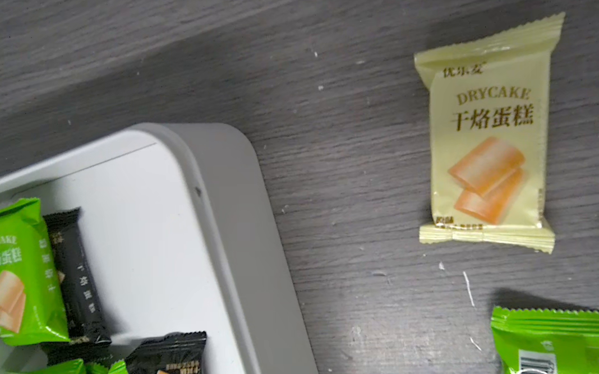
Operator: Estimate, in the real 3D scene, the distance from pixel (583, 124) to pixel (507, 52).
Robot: 45 millimeters
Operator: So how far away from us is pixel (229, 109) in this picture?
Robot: 202 millimeters
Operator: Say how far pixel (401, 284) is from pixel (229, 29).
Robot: 145 millimeters
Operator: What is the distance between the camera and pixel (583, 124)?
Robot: 142 millimeters
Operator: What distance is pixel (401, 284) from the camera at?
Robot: 182 millimeters
